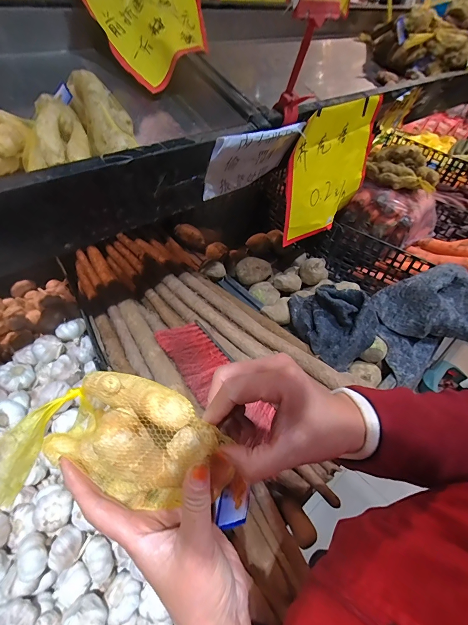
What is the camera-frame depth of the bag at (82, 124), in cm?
39.0
